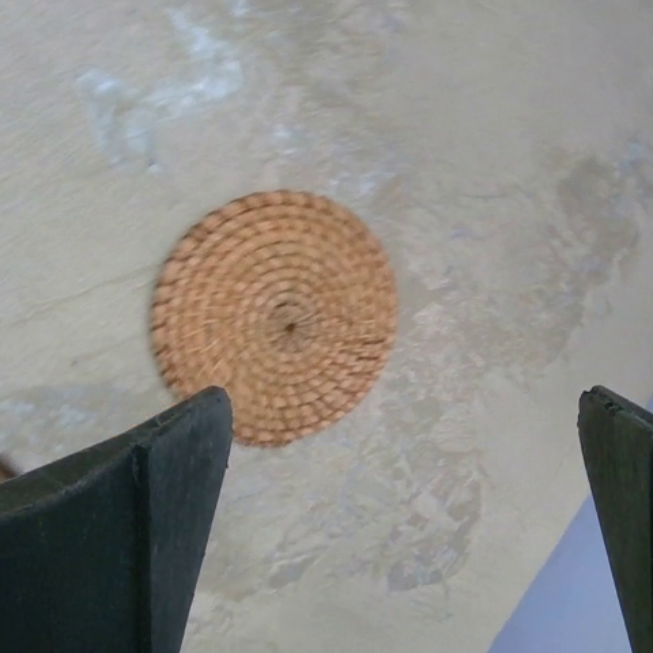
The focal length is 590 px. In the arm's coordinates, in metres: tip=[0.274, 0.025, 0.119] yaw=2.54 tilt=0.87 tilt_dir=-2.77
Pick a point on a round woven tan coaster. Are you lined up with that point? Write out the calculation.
Round woven tan coaster: at (274, 305)
Going straight down, the gripper lands at: (257, 325)
Error right in the picture ≈ 0.008 m
Error up in the picture ≈ 0.008 m
Picture right, in the arm's axes = (cos(yaw), sin(yaw)) = (cos(2.54), sin(2.54)) = (-0.824, 0.566)
Picture up, in the arm's axes = (-sin(yaw), cos(yaw)) = (-0.566, -0.824)
Move = error right × picture right + error up × picture up = 0.008 × (-0.824, 0.566) + 0.008 × (-0.566, -0.824) = (-0.011, -0.002) m
Target = tip + move = (0.274, 0.025) + (-0.011, -0.002) = (0.263, 0.023) m
Length of the move = √((-0.011)² + (-0.002)²) = 0.011 m
Lined up (within 0.02 m)? 0.011 < 0.02, so yes
